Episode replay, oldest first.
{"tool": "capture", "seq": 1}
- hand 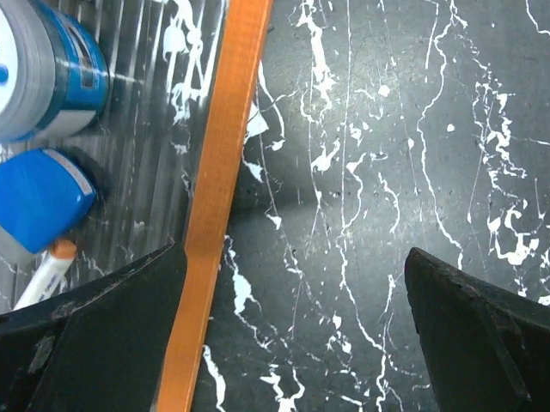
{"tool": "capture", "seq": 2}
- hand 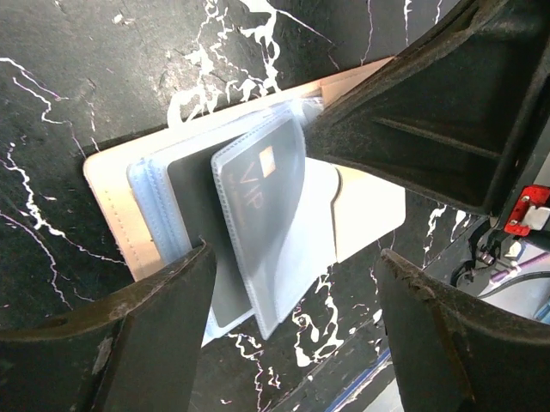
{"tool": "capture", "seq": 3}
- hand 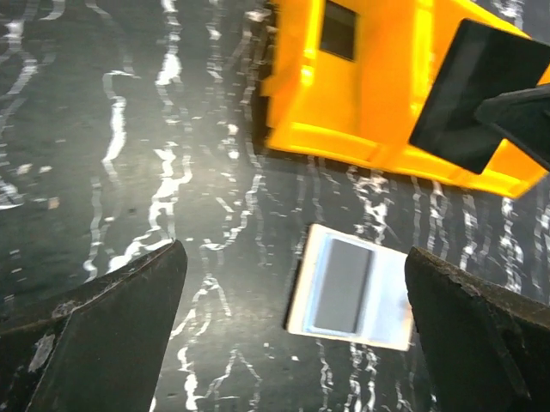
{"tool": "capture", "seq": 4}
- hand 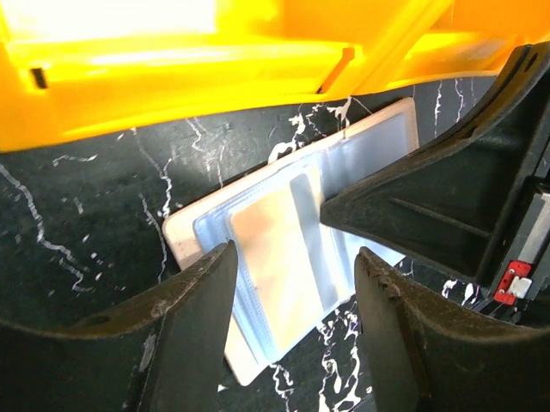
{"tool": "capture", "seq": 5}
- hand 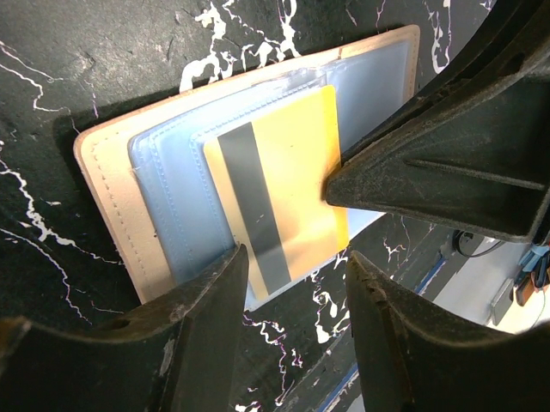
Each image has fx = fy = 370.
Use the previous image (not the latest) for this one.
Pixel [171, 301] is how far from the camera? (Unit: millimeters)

90

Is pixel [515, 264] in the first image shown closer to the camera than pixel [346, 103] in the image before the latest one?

nope

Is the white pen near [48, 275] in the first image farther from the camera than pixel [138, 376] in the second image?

yep

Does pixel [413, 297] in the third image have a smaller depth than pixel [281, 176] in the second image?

yep

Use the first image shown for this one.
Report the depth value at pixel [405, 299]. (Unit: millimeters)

249

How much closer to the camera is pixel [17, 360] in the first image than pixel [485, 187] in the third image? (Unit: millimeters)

372

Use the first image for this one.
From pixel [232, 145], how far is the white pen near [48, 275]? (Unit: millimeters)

140

